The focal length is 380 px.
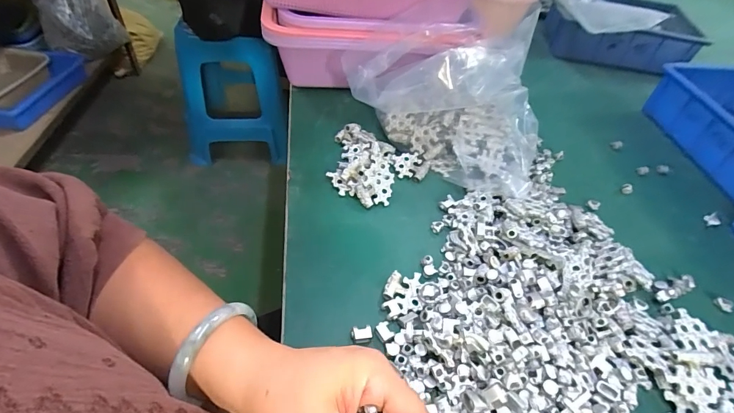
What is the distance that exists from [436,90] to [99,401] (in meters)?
0.37

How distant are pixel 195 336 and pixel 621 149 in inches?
21.87

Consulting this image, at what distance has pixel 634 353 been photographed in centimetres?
30.6

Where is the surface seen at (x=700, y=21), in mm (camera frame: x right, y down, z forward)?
(689, -383, 791)

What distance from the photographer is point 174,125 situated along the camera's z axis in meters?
1.47

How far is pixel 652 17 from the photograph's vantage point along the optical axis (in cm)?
62.4

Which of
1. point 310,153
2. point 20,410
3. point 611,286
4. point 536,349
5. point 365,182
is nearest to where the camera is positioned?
point 20,410

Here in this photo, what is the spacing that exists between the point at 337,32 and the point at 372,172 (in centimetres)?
18.2

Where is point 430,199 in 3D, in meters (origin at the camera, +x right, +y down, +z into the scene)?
(0.070, -0.008, 0.421)

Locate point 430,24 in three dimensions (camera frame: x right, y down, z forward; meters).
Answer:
(0.076, -0.218, 0.459)

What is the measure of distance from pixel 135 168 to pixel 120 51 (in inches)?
22.96

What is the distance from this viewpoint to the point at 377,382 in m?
0.20

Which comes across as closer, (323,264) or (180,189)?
(323,264)

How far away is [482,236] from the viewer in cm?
36.3

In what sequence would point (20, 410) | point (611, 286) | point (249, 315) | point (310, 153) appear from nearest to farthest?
point (20, 410) < point (249, 315) < point (611, 286) < point (310, 153)

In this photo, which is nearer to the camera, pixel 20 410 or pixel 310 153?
pixel 20 410

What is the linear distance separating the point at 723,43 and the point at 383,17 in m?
0.77

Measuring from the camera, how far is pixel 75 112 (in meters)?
1.46

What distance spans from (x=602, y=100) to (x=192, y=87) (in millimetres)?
1190

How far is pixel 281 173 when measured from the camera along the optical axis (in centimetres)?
139.0

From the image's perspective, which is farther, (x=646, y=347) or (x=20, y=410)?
(x=646, y=347)

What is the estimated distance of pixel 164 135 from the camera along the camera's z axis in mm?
1449

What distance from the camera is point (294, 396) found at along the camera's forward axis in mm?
192
